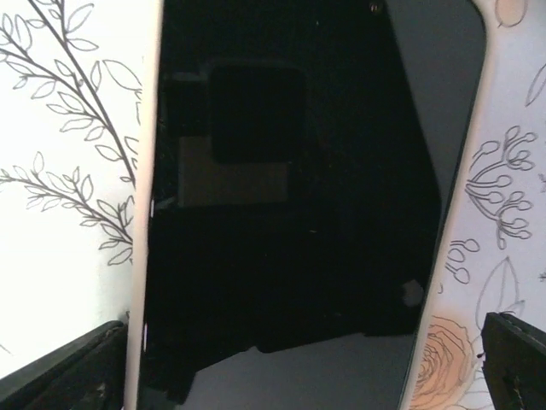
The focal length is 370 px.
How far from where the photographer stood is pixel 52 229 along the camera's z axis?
0.092 metres

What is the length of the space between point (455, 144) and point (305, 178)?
0.042 meters

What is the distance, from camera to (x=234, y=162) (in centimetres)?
8.9

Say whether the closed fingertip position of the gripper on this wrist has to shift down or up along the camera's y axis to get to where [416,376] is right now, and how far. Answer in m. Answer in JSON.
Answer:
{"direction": "down", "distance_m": 0.020}

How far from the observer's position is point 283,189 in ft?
0.299

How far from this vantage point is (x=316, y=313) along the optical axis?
100 millimetres

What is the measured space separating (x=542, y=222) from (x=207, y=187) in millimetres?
99

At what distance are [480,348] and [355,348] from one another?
4.5 cm

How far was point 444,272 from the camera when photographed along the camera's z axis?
0.343 ft

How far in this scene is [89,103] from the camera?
0.281ft

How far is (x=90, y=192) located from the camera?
9.0 centimetres

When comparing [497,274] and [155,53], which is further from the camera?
[497,274]

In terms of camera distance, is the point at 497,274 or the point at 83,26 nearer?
the point at 83,26

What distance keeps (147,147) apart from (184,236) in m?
0.023

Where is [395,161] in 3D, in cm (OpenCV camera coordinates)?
(3.2, -1.1, 9.3)

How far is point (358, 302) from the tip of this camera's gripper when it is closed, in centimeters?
1.7

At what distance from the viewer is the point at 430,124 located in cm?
9.3

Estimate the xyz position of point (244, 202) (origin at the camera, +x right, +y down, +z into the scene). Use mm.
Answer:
(-7, -1, 91)

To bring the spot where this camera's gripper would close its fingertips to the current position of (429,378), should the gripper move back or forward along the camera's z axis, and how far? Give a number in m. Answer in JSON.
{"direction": "forward", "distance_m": 0.019}

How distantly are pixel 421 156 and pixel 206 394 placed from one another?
87 millimetres

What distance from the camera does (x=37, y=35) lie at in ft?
0.268

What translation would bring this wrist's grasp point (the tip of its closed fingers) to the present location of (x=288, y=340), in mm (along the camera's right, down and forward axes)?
(-6, 3, 6)

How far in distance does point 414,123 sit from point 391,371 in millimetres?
74

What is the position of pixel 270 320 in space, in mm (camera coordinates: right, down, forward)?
(-1, 31, 99)
